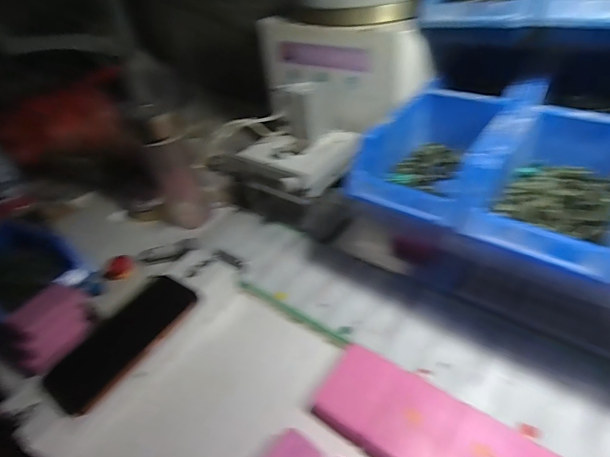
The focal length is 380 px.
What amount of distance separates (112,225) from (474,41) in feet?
2.061

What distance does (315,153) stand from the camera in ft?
1.765

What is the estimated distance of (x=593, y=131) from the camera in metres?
0.385

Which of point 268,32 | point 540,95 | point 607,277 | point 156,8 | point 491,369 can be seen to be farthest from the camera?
point 156,8

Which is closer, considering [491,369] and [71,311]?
[491,369]

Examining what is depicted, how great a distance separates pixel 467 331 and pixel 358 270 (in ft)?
0.496

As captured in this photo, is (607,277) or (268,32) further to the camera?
(268,32)

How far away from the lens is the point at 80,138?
0.879 meters

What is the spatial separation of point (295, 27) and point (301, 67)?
5.6 cm

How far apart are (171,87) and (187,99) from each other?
61mm

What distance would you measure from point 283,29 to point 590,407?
0.590 meters

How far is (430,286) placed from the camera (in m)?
0.478

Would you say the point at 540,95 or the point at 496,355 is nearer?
the point at 496,355

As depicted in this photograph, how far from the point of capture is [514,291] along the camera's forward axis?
45.5 centimetres

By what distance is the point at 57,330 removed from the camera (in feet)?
1.511

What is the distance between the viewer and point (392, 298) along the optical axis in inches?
18.25

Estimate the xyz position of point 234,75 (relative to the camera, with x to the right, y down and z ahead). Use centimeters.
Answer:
(-25.4, -55.1, 138.5)

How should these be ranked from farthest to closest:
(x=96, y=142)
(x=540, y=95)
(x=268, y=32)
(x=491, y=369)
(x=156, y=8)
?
(x=156, y=8) → (x=96, y=142) → (x=268, y=32) → (x=540, y=95) → (x=491, y=369)

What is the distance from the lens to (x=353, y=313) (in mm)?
452

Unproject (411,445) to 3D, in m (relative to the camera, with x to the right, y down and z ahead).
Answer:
(0.092, 0.188, 0.334)

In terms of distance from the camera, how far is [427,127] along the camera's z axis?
49.7 cm

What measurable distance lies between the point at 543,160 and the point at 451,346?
22.2 cm

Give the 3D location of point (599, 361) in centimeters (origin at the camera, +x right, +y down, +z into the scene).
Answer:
(29.0, 13.2, 38.0)
